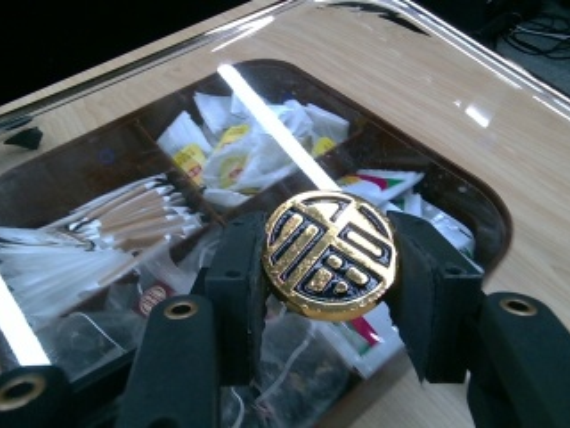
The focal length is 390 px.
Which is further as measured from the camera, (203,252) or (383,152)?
(383,152)

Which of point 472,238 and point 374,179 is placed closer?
point 472,238

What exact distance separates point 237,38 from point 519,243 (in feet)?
1.312

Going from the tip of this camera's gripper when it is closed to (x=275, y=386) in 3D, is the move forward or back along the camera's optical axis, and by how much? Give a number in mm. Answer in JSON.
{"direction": "forward", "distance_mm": 58}

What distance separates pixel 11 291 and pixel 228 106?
0.653ft

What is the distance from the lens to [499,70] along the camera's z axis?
0.393 m

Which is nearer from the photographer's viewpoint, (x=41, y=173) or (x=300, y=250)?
(x=300, y=250)

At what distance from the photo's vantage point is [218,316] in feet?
0.232

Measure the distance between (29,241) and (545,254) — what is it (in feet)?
1.120

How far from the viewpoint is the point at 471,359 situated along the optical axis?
7.1 centimetres

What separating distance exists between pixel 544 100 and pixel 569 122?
0.033 meters

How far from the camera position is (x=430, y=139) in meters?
0.339

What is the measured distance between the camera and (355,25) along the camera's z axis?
484 mm

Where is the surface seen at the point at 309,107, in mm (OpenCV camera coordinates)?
(19, -83, 301)

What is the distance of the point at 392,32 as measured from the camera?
0.462 metres

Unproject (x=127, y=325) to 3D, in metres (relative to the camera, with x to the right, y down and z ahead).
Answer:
(-0.079, 0.056, 0.195)

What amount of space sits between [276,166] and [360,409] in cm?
15.7

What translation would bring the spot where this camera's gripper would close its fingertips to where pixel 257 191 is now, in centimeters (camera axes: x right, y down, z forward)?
(-2.8, -2.1, 13.9)

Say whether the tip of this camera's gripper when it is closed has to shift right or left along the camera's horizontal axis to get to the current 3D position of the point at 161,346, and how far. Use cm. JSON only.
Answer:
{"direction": "left", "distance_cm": 2.9}

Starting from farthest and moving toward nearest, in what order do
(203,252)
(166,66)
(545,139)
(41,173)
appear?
(166,66) → (545,139) → (41,173) → (203,252)

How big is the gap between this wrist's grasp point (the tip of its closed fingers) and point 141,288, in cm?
13.2

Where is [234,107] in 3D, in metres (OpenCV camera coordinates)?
(-0.042, -0.087, 0.319)

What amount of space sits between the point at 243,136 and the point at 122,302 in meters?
0.137

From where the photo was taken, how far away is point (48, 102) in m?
0.428

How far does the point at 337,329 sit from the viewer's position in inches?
7.23

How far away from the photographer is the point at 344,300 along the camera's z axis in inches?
3.26

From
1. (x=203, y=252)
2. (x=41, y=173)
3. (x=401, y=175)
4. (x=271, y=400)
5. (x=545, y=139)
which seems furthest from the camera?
(x=545, y=139)
